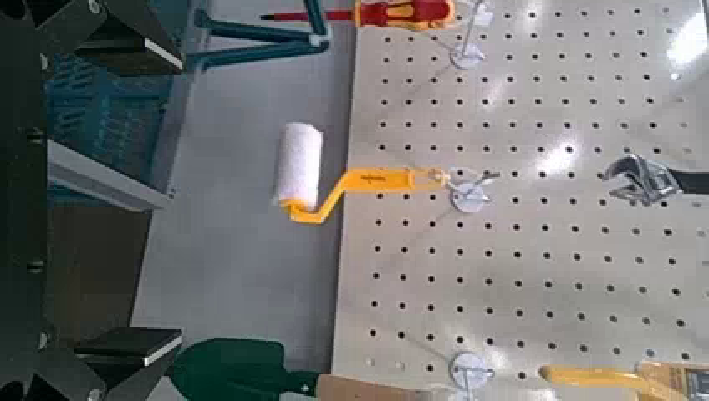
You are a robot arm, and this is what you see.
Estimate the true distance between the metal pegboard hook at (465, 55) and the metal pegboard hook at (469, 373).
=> 350 mm
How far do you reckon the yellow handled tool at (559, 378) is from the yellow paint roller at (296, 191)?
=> 246 mm
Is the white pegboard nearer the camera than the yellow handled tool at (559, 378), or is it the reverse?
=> the yellow handled tool
